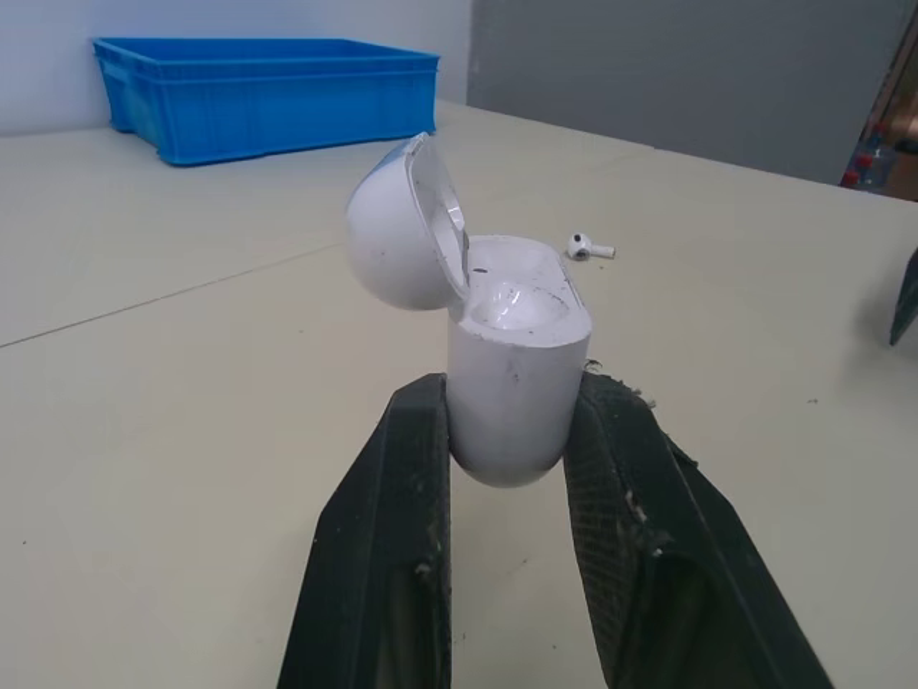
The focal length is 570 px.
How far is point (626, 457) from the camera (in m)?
0.07
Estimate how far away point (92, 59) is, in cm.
56.5
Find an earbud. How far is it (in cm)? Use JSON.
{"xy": [581, 247], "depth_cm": 36.2}
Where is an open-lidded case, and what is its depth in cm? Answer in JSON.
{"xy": [521, 326], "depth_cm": 7.6}
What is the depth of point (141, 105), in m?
0.49
